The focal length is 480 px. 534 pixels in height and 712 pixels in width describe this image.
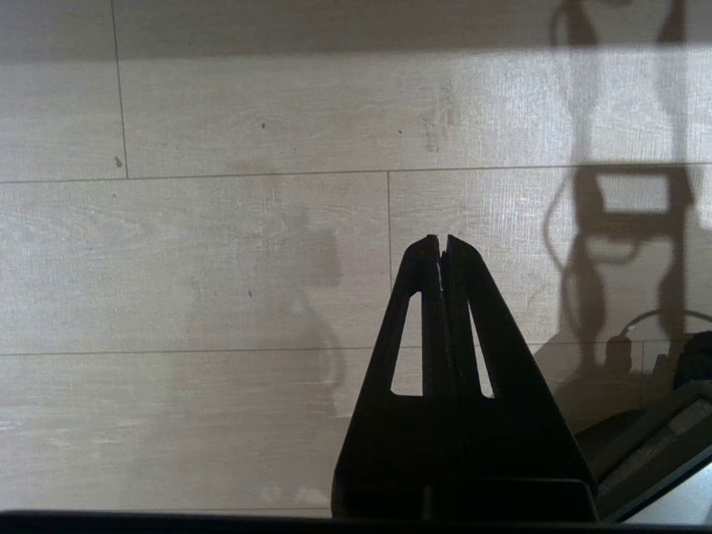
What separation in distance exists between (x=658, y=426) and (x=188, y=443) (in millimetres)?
494

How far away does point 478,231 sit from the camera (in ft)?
1.699

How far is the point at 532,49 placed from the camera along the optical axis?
0.487 meters

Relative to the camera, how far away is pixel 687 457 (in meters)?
0.293

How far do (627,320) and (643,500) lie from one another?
0.257m

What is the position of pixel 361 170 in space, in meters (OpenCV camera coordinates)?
(0.007, -0.104, 0.522)

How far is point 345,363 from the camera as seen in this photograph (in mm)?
552

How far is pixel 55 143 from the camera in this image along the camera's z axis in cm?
55.3

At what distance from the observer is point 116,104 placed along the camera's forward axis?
54.1 cm

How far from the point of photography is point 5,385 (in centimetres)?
59.8

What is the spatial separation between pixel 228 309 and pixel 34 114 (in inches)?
11.56

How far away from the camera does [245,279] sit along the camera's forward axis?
0.551 meters

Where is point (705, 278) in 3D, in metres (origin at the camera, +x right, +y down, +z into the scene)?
(0.385, 0.012, 0.498)

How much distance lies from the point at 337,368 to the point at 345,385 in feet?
0.071

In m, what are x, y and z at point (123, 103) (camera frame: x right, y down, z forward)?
(-0.247, -0.175, 0.540)

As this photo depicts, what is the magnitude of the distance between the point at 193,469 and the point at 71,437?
0.149 metres

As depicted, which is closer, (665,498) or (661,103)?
(665,498)

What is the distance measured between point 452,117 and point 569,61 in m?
0.133

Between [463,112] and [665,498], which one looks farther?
[463,112]

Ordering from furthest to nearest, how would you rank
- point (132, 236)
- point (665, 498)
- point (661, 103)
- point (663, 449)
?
point (132, 236) → point (661, 103) → point (663, 449) → point (665, 498)

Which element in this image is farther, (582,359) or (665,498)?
(582,359)

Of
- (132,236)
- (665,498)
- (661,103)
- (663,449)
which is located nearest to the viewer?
(665,498)

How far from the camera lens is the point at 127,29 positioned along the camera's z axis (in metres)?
0.529
